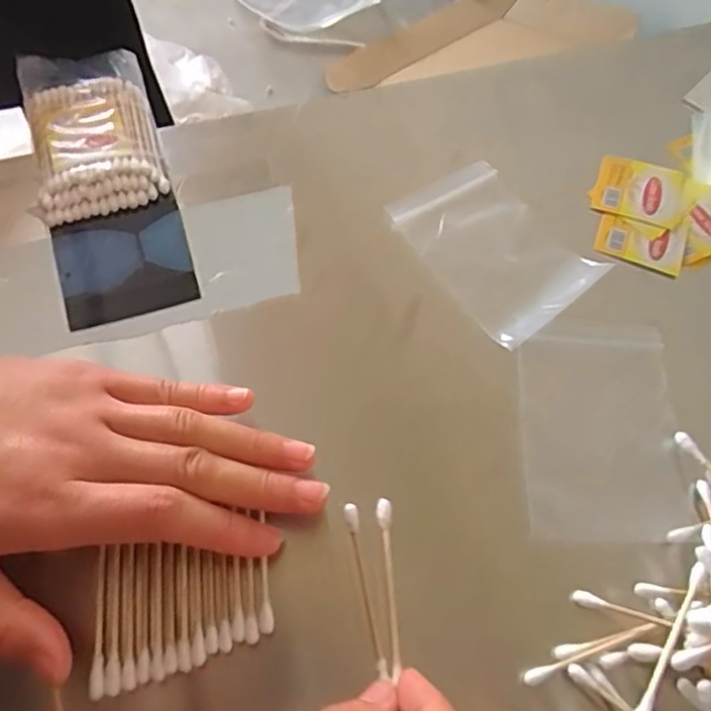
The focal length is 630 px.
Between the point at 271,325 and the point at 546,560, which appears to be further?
the point at 271,325

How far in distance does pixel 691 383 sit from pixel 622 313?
43mm

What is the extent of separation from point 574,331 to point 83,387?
216 millimetres

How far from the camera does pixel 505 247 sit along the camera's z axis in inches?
12.60

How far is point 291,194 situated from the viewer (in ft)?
1.075

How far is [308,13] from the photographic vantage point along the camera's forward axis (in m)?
1.114

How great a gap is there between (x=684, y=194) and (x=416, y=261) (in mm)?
155

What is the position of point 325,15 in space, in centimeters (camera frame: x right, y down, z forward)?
(-5.2, -59.1, 109.5)

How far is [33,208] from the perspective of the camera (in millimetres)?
314

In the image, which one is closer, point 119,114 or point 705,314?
point 705,314

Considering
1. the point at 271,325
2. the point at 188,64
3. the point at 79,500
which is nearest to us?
the point at 79,500

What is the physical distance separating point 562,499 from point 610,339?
0.276 feet

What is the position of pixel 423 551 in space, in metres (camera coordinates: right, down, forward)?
(0.028, 0.082, 0.264)

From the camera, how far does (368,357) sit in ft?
0.960

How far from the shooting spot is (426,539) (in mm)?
266

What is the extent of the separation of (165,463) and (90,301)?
0.104 meters

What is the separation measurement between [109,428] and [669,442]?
0.233 metres

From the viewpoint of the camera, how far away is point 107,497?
0.217m

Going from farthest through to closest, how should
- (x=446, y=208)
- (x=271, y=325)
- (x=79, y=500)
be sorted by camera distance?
(x=446, y=208) > (x=271, y=325) > (x=79, y=500)

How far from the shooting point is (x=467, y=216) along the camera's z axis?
0.328 m

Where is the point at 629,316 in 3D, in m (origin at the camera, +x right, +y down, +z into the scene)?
(0.130, -0.018, 0.302)

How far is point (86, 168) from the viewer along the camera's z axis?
0.318 meters

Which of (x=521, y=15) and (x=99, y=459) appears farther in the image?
(x=521, y=15)
